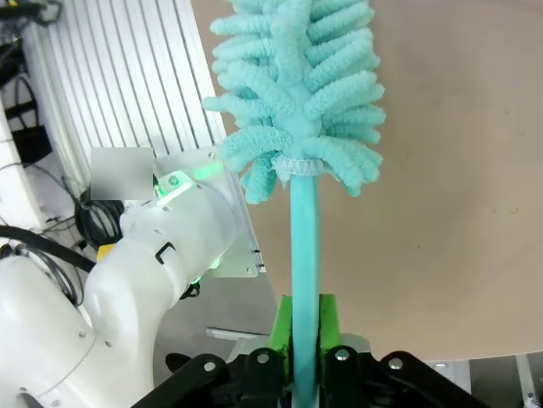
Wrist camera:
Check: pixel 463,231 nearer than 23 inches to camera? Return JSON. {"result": true}
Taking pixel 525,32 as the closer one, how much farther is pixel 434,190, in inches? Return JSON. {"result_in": 3.7}
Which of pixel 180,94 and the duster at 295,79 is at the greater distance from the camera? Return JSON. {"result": "pixel 180,94"}
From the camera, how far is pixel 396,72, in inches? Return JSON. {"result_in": 11.0}
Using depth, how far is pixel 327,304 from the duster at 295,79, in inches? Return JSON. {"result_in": 3.3}
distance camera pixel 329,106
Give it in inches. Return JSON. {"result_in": 4.3}
